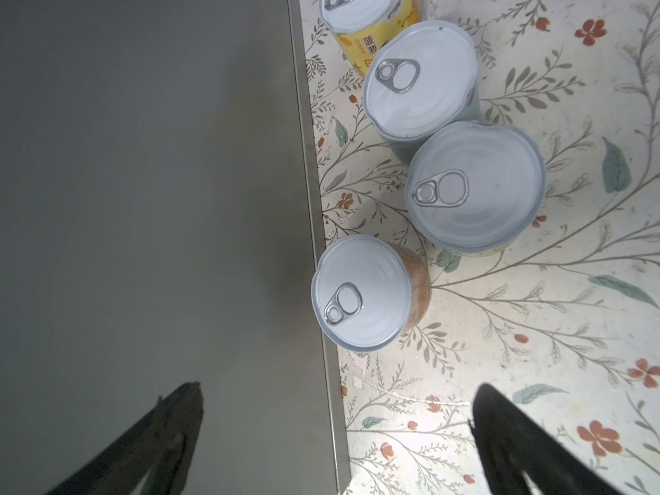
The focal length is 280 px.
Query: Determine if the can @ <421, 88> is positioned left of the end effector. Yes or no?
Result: no
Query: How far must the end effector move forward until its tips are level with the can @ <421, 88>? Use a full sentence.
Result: In the gripper's forward direction, the gap from the tips to the can @ <421, 88> measures 14.5 cm.
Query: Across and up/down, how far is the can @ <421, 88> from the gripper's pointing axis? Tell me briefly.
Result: Move 5.9 cm to the right and 9.0 cm up.
